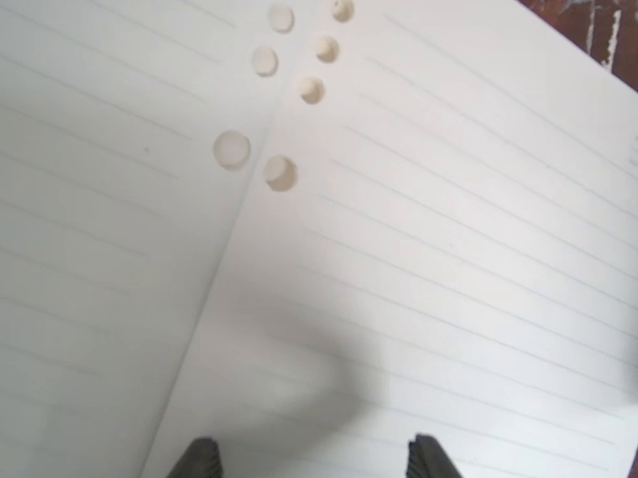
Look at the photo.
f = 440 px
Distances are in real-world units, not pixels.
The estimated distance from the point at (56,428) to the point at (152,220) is 1.7 inches.
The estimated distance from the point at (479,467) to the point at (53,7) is 5.9 inches.
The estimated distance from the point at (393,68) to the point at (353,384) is 2.9 inches.
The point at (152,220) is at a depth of 3.5 inches.
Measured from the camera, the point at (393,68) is 4.2 inches away.
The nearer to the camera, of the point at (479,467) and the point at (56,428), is the point at (56,428).
